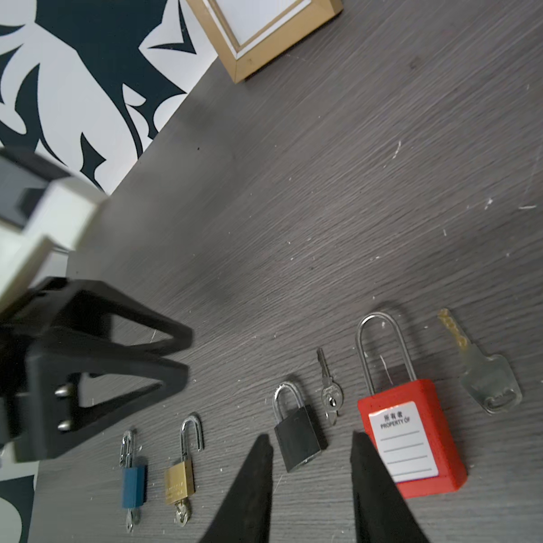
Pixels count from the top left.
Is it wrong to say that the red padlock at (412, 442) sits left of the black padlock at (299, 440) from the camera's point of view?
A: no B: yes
B: yes
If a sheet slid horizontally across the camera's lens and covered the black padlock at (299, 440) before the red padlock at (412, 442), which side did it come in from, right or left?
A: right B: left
B: left
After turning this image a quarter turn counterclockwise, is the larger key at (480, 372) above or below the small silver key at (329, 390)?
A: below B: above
B: above
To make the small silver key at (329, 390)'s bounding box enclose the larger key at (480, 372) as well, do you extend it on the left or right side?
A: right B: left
A: right
